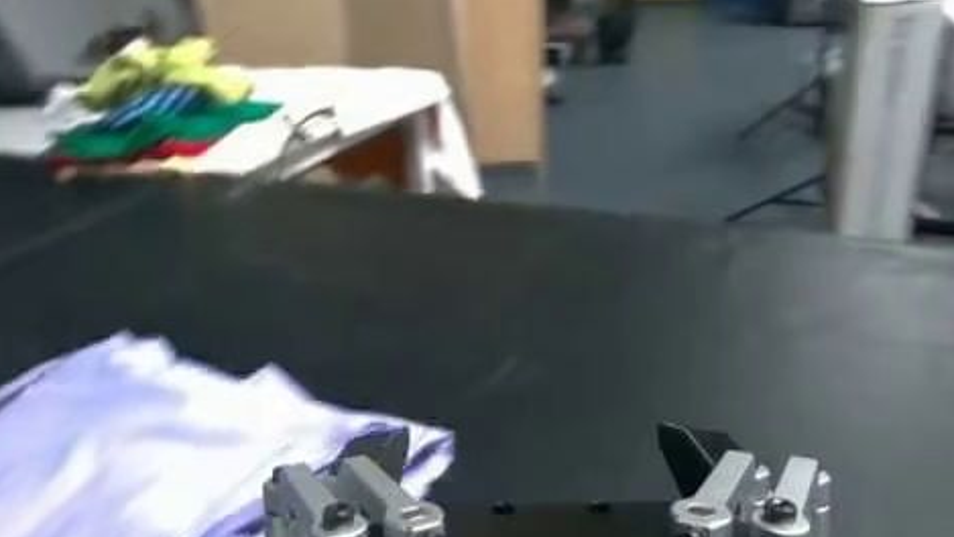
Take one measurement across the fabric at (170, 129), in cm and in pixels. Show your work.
Real size: about 30.9 cm
Opposite edges: (57, 151), (275, 110)
Size in the image = sqrt((275 - 57)^2 + (151 - 110)^2) = 222 px
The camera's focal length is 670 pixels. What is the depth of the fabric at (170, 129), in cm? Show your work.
Depth = focal length * real size / size in the image = 670 * 30.9 / 222 = 93.3 cm
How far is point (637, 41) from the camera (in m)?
5.365
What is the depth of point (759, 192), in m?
2.607
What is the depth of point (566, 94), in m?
4.159
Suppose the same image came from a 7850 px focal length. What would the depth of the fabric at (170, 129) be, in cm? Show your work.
Depth = focal length * real size / size in the image = 7850 * 30.9 / 222 = 1092.6 cm
